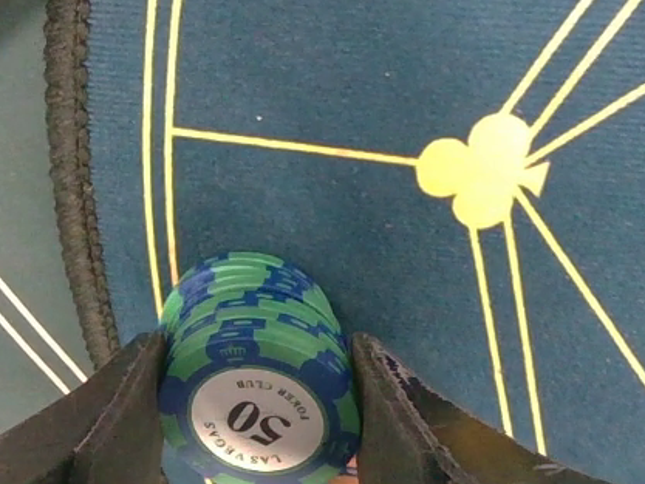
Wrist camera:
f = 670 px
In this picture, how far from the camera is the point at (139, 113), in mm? 137 mm
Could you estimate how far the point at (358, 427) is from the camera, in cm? 12.9 cm
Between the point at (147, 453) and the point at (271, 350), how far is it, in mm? 33 mm
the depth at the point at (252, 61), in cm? 13.1 cm
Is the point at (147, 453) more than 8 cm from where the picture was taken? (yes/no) Yes
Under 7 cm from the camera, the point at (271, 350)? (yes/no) No
